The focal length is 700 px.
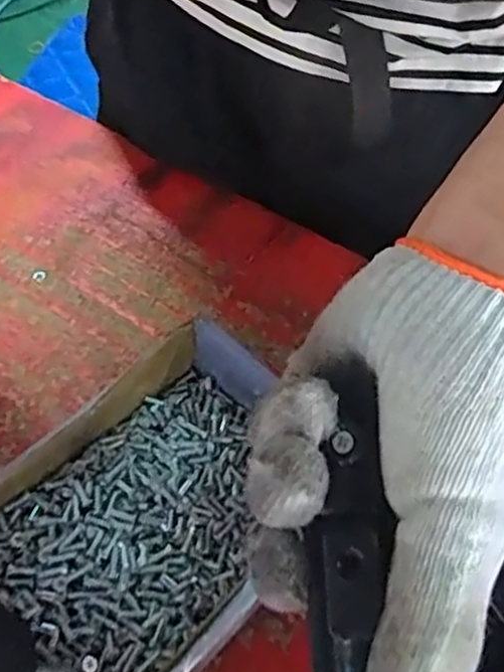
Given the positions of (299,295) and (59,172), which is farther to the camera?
(59,172)

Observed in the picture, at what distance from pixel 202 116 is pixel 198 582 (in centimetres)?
28.0

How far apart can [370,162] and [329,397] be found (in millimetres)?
255

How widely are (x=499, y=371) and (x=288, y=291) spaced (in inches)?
10.27

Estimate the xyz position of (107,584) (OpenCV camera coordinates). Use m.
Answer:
(-0.066, 0.111, 0.353)

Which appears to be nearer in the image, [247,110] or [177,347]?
[177,347]

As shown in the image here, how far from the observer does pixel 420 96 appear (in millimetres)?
413

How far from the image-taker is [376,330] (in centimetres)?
23.1

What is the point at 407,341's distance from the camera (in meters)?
0.220

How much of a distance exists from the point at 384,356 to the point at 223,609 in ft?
0.492

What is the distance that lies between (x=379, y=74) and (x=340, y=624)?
0.301 metres

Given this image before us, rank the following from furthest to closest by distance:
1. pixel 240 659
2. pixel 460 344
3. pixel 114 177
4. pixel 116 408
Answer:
pixel 114 177, pixel 116 408, pixel 240 659, pixel 460 344

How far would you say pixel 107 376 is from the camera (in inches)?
16.87

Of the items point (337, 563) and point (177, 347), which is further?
point (177, 347)

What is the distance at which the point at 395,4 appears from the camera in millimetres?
331

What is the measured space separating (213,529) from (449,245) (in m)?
0.204

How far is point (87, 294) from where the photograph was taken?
0.457m

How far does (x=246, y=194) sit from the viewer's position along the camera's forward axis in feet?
1.645

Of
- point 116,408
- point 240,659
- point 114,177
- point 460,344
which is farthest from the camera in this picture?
point 114,177

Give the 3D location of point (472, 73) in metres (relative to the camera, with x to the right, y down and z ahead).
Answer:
(0.134, -0.158, 0.396)

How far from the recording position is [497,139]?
0.787 feet

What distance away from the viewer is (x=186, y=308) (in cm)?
45.2

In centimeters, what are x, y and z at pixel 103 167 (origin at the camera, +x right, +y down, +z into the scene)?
(-11.3, -12.9, 52.1)
